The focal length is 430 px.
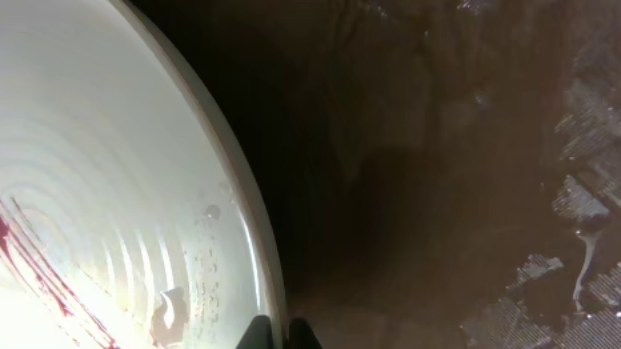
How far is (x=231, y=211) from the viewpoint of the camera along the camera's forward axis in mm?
113

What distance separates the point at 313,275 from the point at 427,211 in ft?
0.111

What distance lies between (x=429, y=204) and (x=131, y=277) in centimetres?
9.4

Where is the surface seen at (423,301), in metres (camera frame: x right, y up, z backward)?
(0.027, -0.030, -0.104)

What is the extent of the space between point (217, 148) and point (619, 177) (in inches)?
3.33

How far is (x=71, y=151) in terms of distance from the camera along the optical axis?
0.419ft

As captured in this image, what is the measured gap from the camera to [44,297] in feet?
0.502

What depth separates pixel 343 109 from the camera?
0.099 meters

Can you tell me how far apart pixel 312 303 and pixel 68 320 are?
99 millimetres

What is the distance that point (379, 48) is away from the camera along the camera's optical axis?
9.3 centimetres

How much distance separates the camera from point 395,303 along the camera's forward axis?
10.7 centimetres

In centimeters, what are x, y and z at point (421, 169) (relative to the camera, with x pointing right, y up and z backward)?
(2.4, 0.1, -9.7)

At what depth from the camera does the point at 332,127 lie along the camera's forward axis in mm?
101

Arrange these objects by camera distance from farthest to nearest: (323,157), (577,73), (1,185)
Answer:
(1,185) > (323,157) > (577,73)

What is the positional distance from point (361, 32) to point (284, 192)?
4.2 centimetres

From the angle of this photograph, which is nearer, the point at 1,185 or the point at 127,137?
the point at 127,137

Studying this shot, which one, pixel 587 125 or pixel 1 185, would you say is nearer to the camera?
pixel 587 125

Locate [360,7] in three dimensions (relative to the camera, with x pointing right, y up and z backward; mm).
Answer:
(10, 35, -92)

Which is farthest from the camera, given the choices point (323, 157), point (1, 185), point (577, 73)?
point (1, 185)

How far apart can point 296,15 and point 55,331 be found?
0.146 meters

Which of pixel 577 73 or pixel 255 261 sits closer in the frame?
pixel 577 73

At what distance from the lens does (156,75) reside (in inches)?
4.28

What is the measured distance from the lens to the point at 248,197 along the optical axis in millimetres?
105
